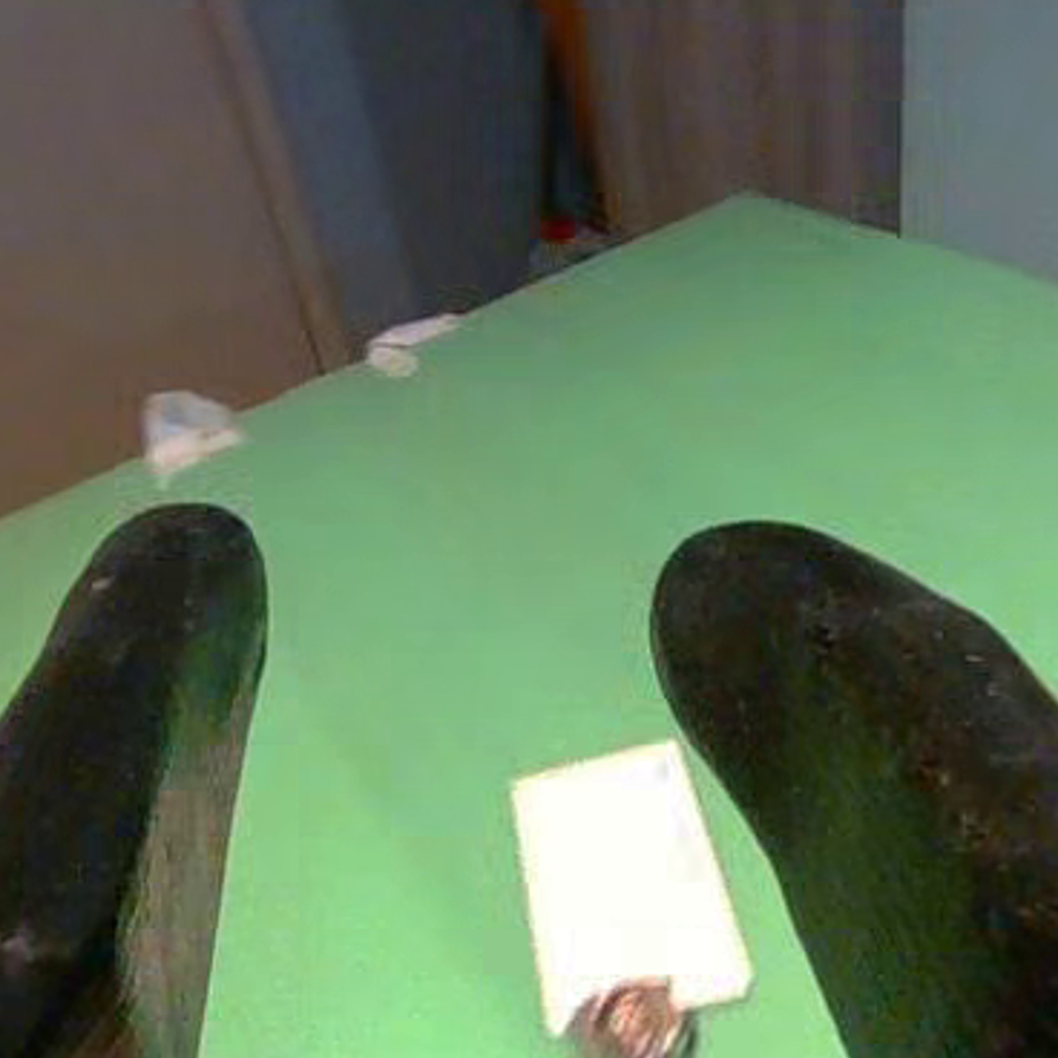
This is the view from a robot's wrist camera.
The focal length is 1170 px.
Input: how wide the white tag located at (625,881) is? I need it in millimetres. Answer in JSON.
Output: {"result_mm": 53}
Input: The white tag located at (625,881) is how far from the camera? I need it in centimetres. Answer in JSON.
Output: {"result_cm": 32.6}
